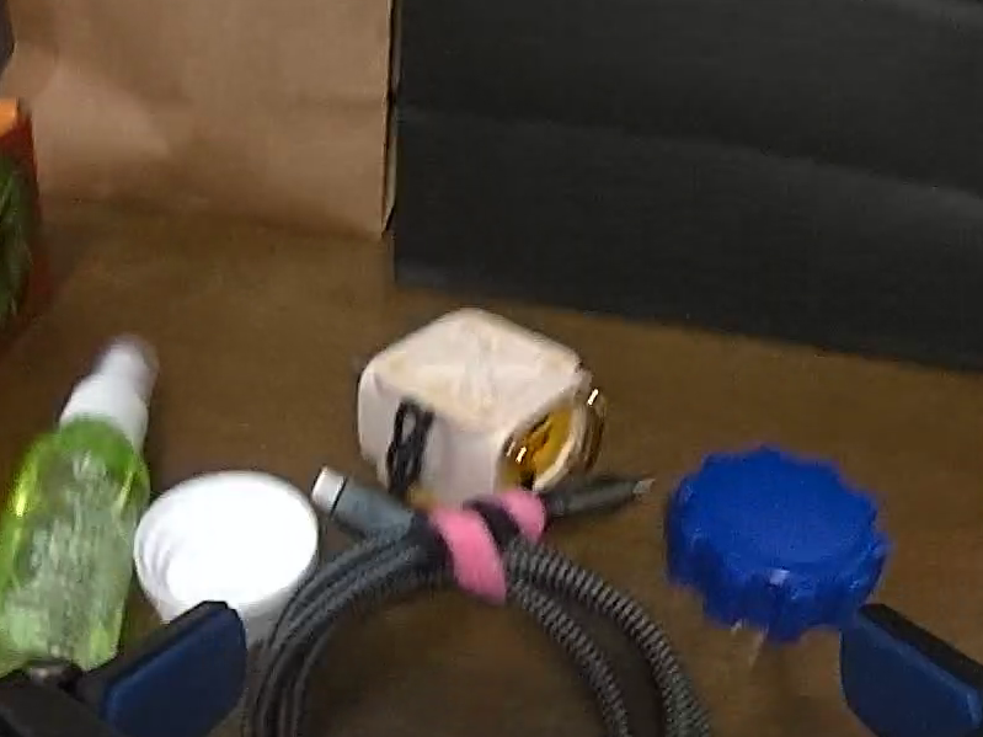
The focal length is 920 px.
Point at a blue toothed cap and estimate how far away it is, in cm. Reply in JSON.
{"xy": [779, 548], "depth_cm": 20.2}
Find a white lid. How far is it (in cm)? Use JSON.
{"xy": [225, 537], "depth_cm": 18.8}
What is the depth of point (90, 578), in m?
0.160
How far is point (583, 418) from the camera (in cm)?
23.0
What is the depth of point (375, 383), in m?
0.217
